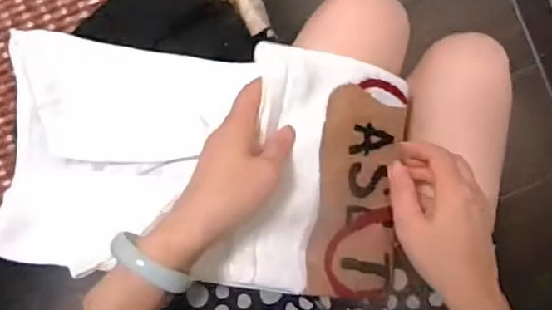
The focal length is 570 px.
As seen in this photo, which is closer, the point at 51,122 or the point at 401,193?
the point at 401,193

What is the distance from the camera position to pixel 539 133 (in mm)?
1123

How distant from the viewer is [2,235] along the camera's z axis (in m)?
0.48

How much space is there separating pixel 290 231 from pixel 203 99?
0.13 m

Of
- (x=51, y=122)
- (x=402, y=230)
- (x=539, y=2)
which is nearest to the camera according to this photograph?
(x=402, y=230)

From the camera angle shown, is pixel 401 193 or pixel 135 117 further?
pixel 135 117

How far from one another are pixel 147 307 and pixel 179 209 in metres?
0.07

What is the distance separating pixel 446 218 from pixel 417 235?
0.03 metres

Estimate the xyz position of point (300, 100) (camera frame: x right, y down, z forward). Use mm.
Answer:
(20, -44, 461)

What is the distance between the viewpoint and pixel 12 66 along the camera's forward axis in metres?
0.49

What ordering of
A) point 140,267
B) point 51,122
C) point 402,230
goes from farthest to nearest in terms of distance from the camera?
point 51,122 → point 402,230 → point 140,267

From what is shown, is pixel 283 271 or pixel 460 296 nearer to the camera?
pixel 460 296

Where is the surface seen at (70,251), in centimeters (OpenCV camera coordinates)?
(-17.1, 8.0, 47.4)

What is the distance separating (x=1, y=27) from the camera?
19.70 inches

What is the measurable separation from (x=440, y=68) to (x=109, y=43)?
0.32 m

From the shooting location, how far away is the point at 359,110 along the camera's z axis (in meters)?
0.48

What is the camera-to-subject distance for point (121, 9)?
1.630 ft

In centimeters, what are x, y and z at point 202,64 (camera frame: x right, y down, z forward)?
(-6.2, -7.6, 47.9)

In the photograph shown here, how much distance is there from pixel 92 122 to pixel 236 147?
0.513 feet

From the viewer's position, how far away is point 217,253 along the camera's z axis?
439 millimetres

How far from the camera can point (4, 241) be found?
47.6cm

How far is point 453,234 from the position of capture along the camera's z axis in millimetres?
412

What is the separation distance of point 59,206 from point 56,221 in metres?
0.01
